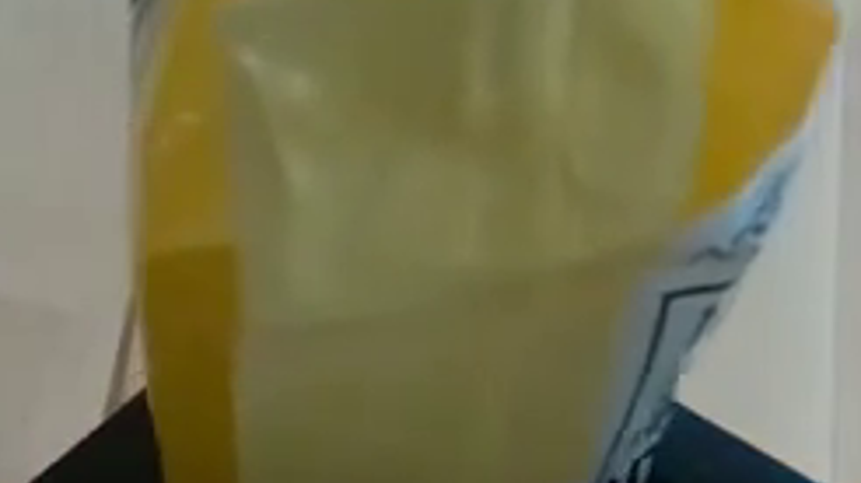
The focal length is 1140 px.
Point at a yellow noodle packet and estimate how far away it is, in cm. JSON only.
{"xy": [491, 33], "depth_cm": 5.2}
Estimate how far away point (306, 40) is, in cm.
5.2
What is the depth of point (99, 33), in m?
0.27
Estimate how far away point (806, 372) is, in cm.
28.5
